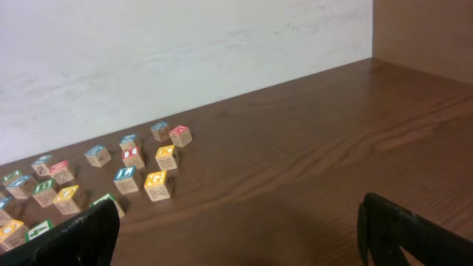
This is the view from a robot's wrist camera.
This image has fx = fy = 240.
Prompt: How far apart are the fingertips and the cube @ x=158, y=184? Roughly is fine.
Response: 27 cm.

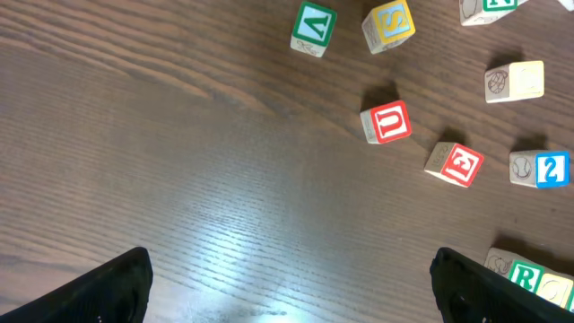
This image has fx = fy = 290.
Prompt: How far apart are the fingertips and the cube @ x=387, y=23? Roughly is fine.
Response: 22 cm.

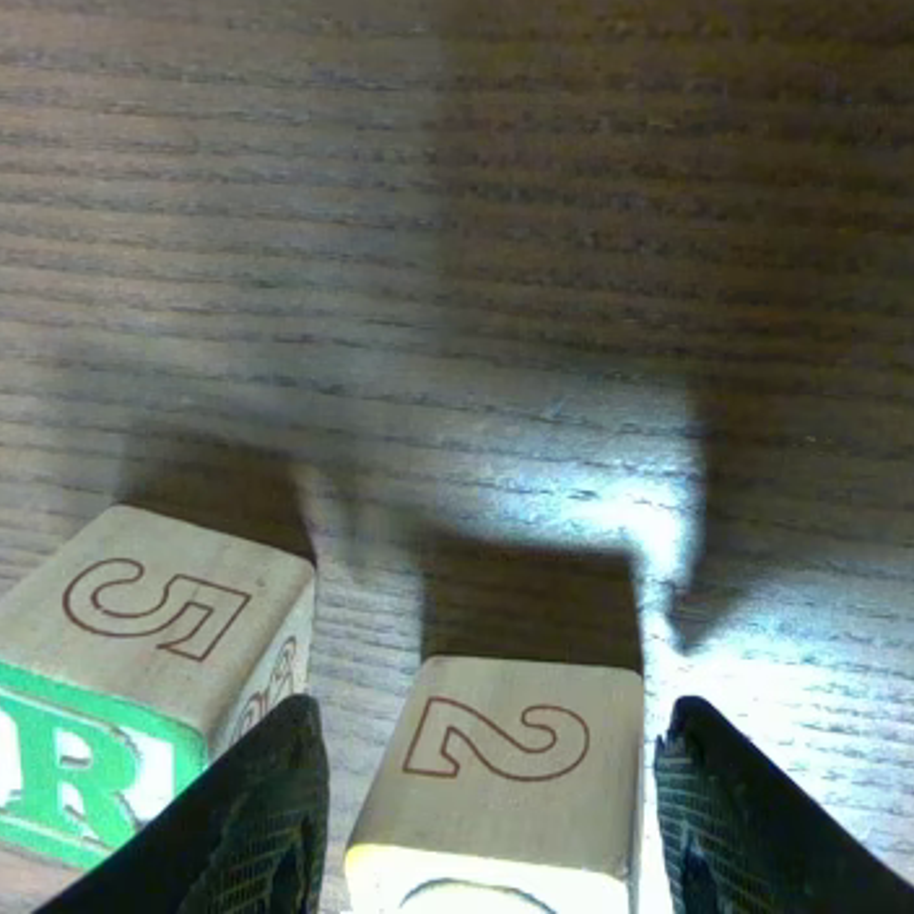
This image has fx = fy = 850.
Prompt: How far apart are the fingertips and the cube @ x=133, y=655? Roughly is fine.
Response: 4 cm.

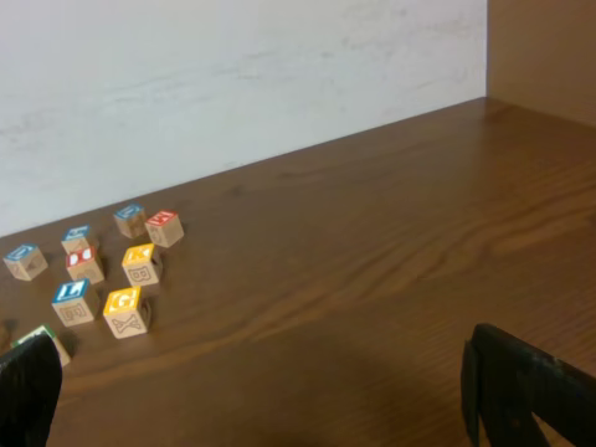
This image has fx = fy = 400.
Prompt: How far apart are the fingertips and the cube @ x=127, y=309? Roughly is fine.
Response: 27 cm.

